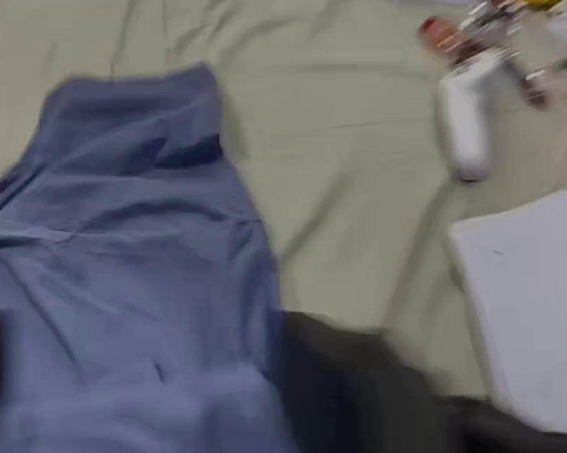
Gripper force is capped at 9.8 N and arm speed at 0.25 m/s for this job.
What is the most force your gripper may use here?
9.8 N
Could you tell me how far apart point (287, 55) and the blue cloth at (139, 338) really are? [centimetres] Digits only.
28.6
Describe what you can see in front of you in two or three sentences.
A blue garment or cloth lies on the left, on top of a wrinkled pale greenish-beige sheet. On the right there is a flat white item, with a white elongated object and some small reddish and shiny things above it. Blurry dark shapes run along the bottom edge.
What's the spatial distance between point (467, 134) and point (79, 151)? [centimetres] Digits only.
31.3
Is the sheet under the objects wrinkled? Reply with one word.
Yes
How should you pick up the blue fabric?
Pinch a raised fold and lift gently.
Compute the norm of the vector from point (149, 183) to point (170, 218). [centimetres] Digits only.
3.1
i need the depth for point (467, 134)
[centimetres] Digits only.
30.3
